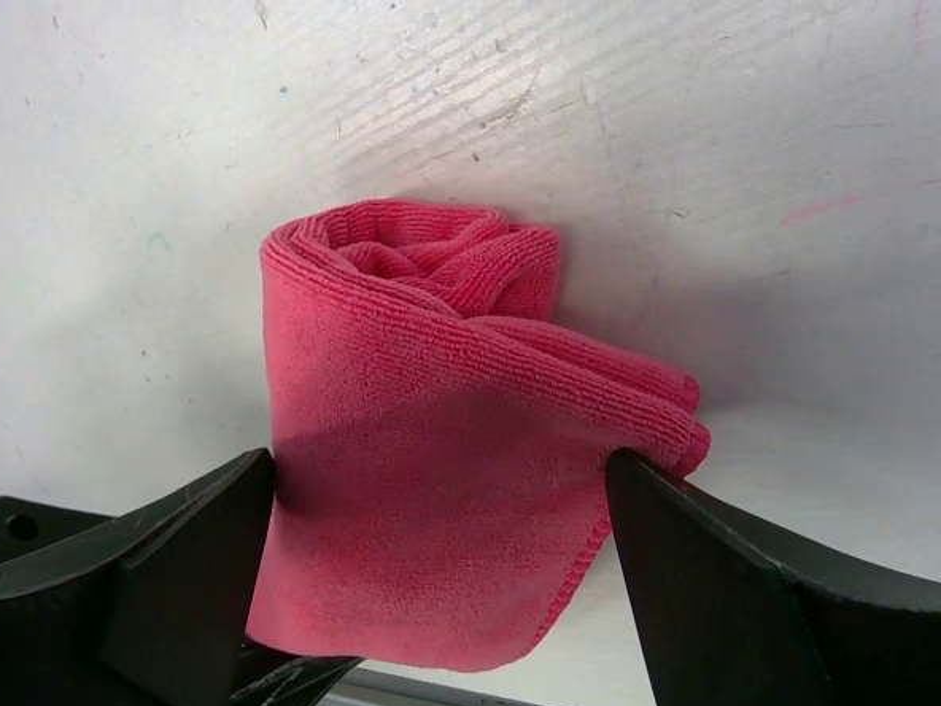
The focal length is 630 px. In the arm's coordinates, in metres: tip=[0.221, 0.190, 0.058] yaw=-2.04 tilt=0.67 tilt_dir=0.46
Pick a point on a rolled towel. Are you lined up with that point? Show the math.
Rolled towel: pixel (433, 414)
Going straight down, the gripper lands at: (439, 466)
Offset right in the image ≈ 0.004 m
Offset up in the image ≈ 0.019 m
Image right, in the arm's axes = (cos(yaw), sin(yaw)) = (cos(-2.04), sin(-2.04)) = (-0.452, -0.892)
Image up, in the arm's axes = (-sin(yaw), cos(yaw)) = (0.892, -0.452)
Move = offset right × image right + offset up × image up = 0.004 × (-0.452, -0.892) + 0.019 × (0.892, -0.452) = (0.015, -0.012) m
Target = tip + move = (0.221, 0.190) + (0.015, -0.012) = (0.236, 0.178) m
Distance to move = √(0.015² + (-0.012)²) = 0.019 m
Lined up (within 0.02 m)? 0.019 < 0.02, so yes
